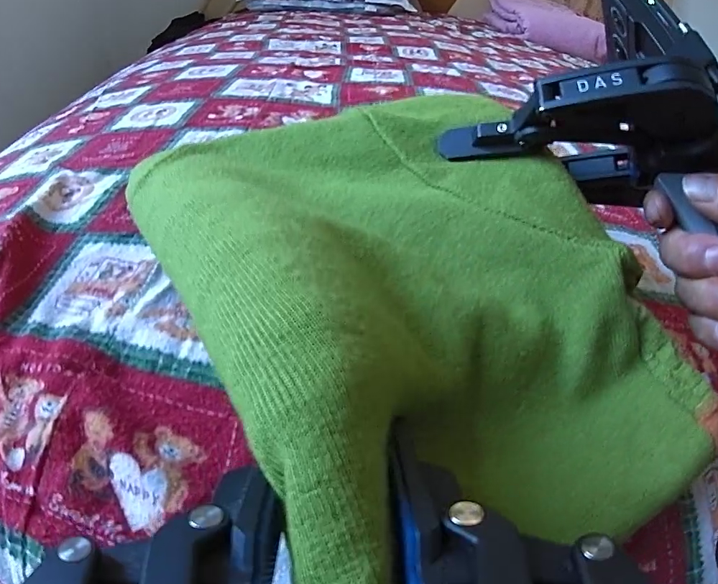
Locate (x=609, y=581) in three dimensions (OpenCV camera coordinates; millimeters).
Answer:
(43, 47, 53)

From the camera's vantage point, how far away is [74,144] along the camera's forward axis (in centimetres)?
33.4

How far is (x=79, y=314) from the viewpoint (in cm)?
18.0

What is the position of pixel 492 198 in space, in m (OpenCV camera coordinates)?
(0.054, -0.038, 0.171)

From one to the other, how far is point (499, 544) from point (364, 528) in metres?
0.026

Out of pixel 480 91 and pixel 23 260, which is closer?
pixel 23 260

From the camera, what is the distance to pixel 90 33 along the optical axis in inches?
48.37

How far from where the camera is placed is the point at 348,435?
8.7 cm

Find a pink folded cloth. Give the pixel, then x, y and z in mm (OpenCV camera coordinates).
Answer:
[548, 21], at (573, -812, 1050)

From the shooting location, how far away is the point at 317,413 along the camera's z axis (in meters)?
0.088

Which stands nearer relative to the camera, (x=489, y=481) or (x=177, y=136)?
(x=489, y=481)

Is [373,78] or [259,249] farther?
[373,78]

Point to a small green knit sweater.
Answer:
[390,276]

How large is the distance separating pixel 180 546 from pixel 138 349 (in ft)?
0.419

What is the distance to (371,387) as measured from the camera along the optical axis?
96 mm

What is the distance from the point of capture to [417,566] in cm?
6.6

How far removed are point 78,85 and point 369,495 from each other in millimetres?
1776

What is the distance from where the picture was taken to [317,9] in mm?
1138

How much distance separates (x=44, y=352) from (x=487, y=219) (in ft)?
0.633
